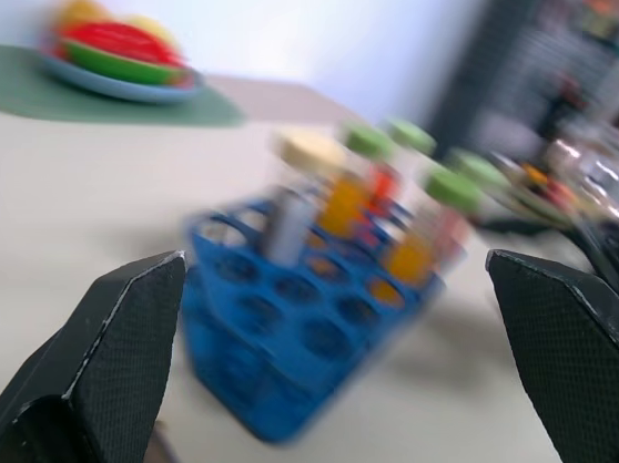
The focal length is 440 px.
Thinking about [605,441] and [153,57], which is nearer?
[605,441]

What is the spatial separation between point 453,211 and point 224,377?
0.561 ft

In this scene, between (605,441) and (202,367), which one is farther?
(202,367)

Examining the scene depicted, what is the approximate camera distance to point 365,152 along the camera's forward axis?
302 millimetres

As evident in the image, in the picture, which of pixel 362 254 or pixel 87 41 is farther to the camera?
pixel 87 41

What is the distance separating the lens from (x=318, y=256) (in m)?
0.30

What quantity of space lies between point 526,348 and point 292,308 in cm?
16.5

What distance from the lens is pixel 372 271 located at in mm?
303

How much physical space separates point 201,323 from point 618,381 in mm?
230

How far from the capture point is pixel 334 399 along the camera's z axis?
0.26m

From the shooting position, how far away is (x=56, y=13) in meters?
0.56

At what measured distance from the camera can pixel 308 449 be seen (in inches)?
8.86

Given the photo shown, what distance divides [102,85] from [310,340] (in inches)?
15.97

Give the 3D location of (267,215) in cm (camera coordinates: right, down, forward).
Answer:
(-2.5, -1.0, 26.5)

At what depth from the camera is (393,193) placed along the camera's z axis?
15.27 inches

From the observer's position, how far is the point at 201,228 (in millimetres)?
288

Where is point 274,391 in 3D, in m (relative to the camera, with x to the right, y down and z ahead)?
(-0.019, 0.089, 0.241)

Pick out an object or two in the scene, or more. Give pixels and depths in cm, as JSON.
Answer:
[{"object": "rack", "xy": [276, 338], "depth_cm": 22.0}]
